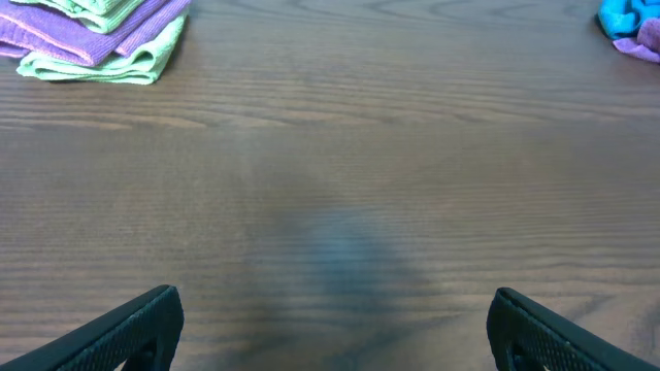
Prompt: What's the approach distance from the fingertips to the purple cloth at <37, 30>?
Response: It's 23.9cm.

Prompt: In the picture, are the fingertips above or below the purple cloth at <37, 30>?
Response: The fingertips appear below the purple cloth at <37, 30> in the picture.

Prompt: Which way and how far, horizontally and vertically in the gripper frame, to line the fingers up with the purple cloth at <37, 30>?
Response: Go 24.9cm left and 6.7cm up.

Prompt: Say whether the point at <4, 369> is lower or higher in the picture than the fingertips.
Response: The point at <4, 369> is lower in the picture.

